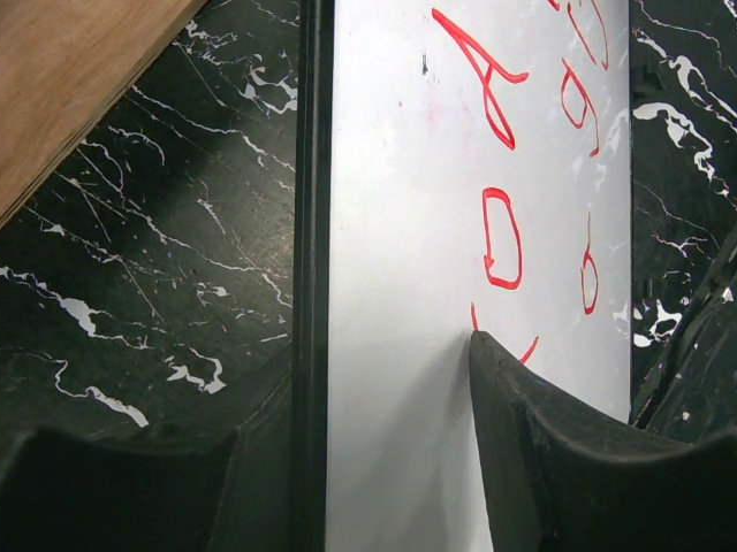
Along the viewing direction, how far away is the spot at pixel (420, 297), in cm?
~12.5 centimeters
Less than 10 centimeters from the camera: is that where the spot at pixel (548, 25) is?
no
Camera distance of the spot at pixel (268, 294), in cm?
~32.6 centimeters
